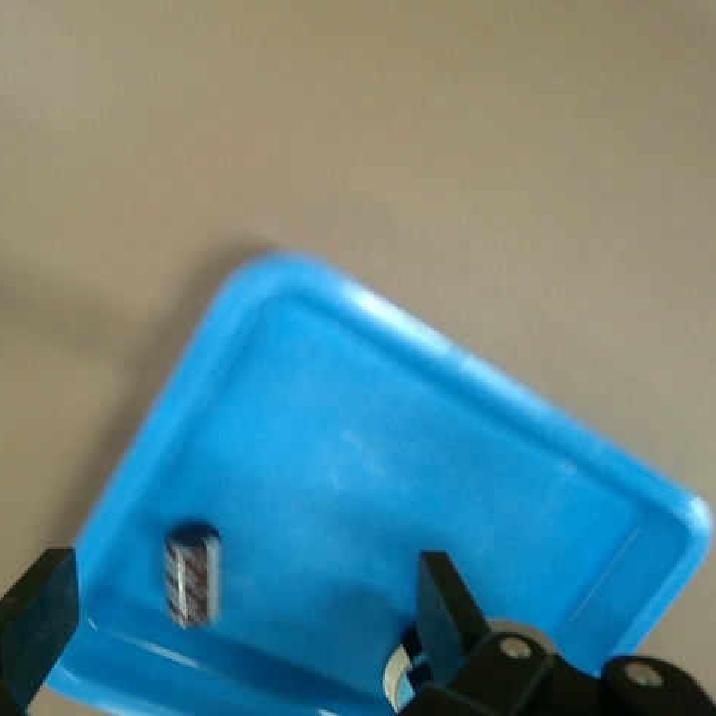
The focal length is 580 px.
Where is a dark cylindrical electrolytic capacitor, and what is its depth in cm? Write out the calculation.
Location: (191, 545)
Endpoints: (192, 524), (192, 625)
Apparent size = 625 - 524 = 101 px
Actual size ≈ 5.2 cm
Distance from the camera = focal length · actual size / apparent size = 580 · 5.2 / 101 = 29.9 cm
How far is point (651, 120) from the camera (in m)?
0.304
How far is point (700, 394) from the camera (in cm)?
35.1
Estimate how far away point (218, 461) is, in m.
0.313
